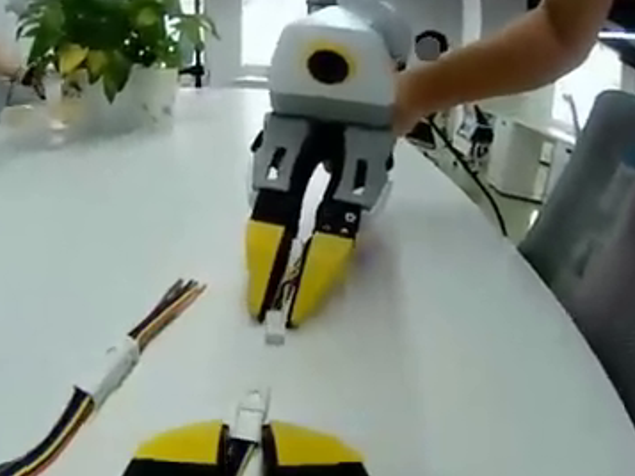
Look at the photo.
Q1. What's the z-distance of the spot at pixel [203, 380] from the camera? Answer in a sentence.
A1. From the look of it, the spot at pixel [203, 380] is 14.0 cm from the camera.

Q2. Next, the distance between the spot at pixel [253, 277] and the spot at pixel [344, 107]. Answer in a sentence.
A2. Measured in 3D, the distance from the spot at pixel [253, 277] to the spot at pixel [344, 107] is 11.3 cm.

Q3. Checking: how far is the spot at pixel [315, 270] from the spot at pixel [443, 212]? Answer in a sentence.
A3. The spot at pixel [315, 270] and the spot at pixel [443, 212] are 21.9 cm apart.

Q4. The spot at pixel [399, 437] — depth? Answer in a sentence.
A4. The spot at pixel [399, 437] sits 12.7 cm from the camera.

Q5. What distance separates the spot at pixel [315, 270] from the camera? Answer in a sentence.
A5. The depth at the spot at pixel [315, 270] is 18.3 cm.

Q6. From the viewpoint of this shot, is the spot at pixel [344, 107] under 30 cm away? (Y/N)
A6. Y.

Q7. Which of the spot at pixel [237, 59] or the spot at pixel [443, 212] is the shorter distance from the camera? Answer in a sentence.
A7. Between the spot at pixel [237, 59] and the spot at pixel [443, 212], the lens is nearest to the spot at pixel [443, 212].

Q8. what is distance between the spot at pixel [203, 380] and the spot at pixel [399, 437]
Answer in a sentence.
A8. In the real scene, the spot at pixel [203, 380] and the spot at pixel [399, 437] are separated by 8.2 cm, point to point.

